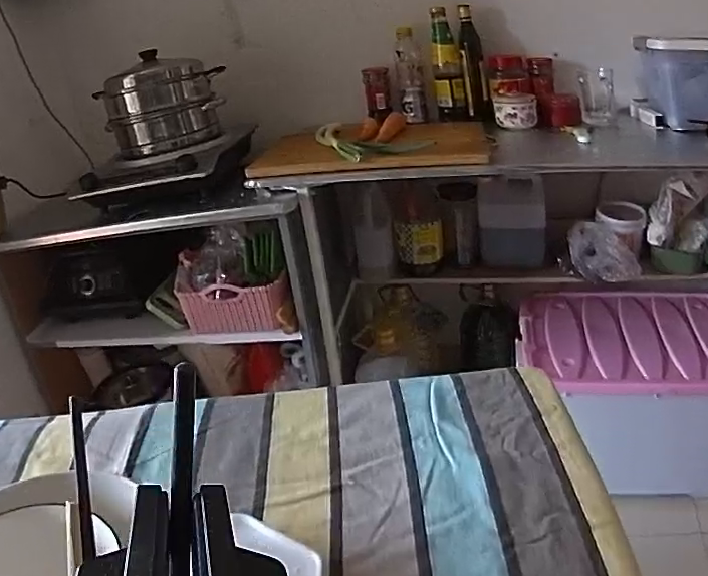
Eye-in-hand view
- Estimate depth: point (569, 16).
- Depth: 127.6 cm.
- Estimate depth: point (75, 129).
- Depth: 153.8 cm.
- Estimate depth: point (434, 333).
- Depth: 153.2 cm.
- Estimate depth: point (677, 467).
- Depth: 114.5 cm.
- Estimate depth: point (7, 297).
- Depth: 127.2 cm.
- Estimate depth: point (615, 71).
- Depth: 130.3 cm.
